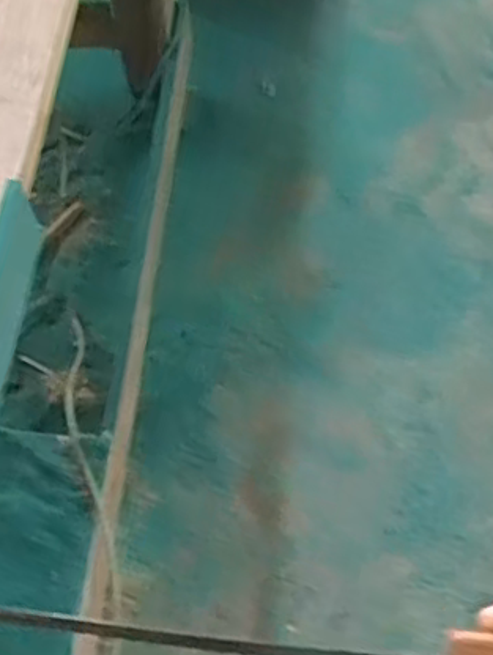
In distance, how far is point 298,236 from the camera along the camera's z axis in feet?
4.492

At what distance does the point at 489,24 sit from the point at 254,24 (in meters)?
0.410

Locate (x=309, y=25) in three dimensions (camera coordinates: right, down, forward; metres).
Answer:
(0.115, -0.559, 1.626)

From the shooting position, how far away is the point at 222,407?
4.227 feet

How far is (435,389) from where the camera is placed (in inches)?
51.06

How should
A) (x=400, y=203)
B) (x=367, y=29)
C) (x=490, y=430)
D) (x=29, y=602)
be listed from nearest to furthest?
(x=29, y=602) → (x=490, y=430) → (x=400, y=203) → (x=367, y=29)

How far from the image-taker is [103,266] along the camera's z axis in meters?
1.415

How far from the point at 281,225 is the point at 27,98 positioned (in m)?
0.883

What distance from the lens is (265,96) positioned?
1631 millimetres

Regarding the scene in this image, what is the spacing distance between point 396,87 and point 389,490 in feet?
2.483

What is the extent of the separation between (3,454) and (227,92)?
0.884m

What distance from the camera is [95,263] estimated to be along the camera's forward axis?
141.0 cm

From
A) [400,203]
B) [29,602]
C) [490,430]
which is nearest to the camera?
[29,602]

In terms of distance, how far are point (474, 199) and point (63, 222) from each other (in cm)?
65.7

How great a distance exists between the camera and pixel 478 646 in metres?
0.324

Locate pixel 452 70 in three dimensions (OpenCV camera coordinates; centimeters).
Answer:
(36.3, -45.9, 159.3)

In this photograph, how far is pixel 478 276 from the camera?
1382 mm

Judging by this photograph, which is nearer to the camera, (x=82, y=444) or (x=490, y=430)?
(x=82, y=444)

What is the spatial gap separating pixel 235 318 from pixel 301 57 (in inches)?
22.53

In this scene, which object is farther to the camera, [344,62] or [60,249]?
[344,62]

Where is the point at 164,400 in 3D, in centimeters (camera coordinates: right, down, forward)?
(-12.3, 10.6, 130.3)

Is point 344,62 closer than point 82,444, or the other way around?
point 82,444

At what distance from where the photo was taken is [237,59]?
161.7cm
